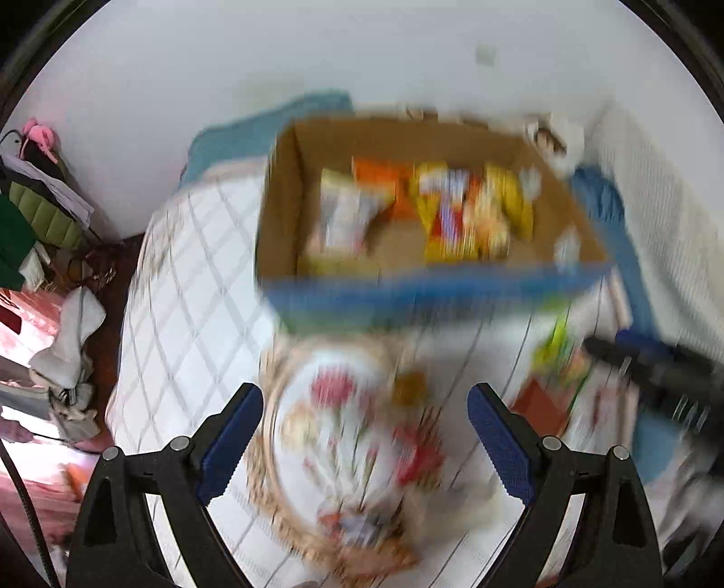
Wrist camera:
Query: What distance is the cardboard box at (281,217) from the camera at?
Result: The camera sees the cardboard box at (281,217) at a depth of 9.2 inches.
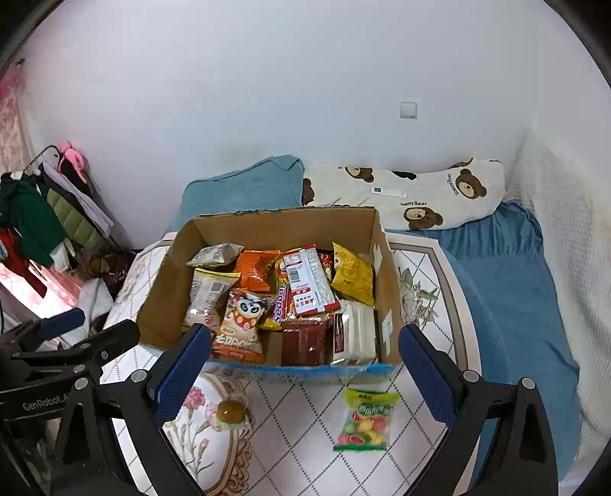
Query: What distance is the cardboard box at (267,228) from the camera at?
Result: The camera sees the cardboard box at (267,228) at a depth of 15.7 inches.
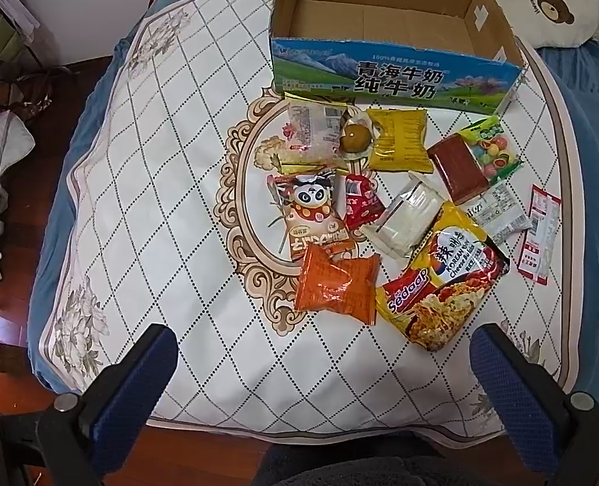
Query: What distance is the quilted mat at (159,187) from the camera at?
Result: The camera sees the quilted mat at (159,187) at a depth of 14.8 inches.
